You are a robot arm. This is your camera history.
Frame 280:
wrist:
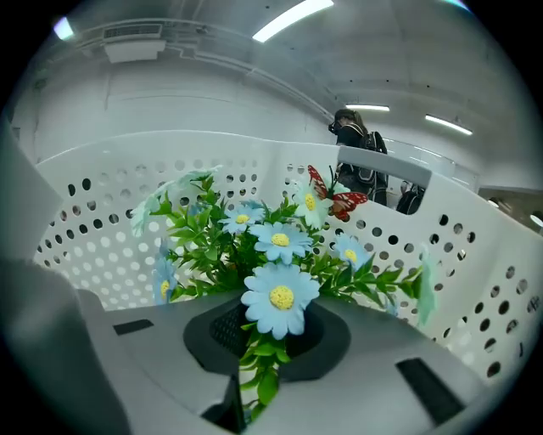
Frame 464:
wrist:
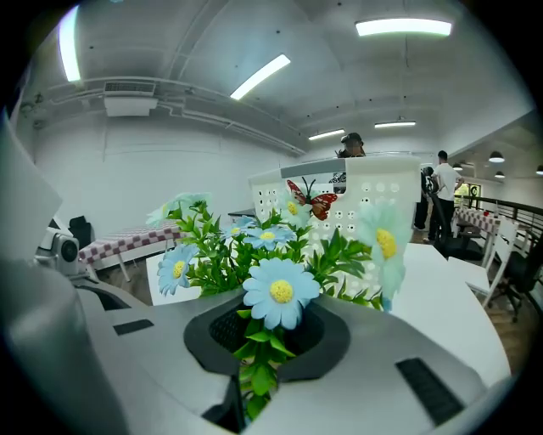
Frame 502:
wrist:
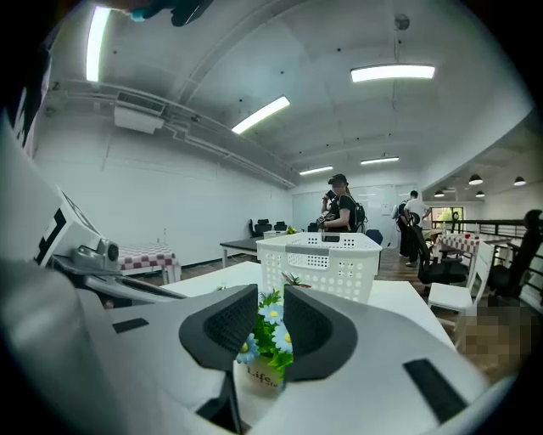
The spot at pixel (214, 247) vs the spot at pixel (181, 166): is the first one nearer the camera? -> No
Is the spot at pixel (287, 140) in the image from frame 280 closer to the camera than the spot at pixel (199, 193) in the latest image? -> No
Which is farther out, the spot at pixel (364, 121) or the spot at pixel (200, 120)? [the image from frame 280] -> The spot at pixel (364, 121)
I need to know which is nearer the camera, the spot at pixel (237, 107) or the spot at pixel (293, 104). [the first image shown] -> The spot at pixel (237, 107)
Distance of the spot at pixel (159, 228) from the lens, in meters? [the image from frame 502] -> About 2.13 m
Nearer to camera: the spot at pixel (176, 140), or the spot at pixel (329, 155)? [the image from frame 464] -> The spot at pixel (176, 140)
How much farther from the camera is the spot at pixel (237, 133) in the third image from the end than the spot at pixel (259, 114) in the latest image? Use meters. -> 0.81 m
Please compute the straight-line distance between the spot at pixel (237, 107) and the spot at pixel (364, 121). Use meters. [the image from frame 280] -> About 4.19 m
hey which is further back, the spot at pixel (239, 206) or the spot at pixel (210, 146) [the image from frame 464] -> The spot at pixel (239, 206)
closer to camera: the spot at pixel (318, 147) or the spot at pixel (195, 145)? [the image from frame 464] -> The spot at pixel (195, 145)
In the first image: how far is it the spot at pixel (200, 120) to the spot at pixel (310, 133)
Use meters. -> About 3.35 m
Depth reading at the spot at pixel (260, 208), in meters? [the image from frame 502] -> About 4.56 m
